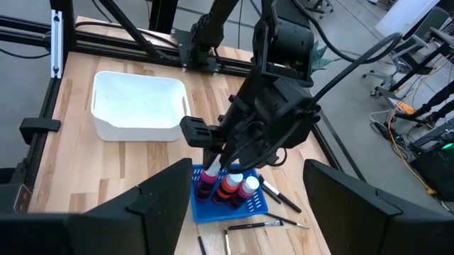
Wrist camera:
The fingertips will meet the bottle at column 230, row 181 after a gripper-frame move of 0.5 cm left, 18.7 cm down and 27.2 cm forward.
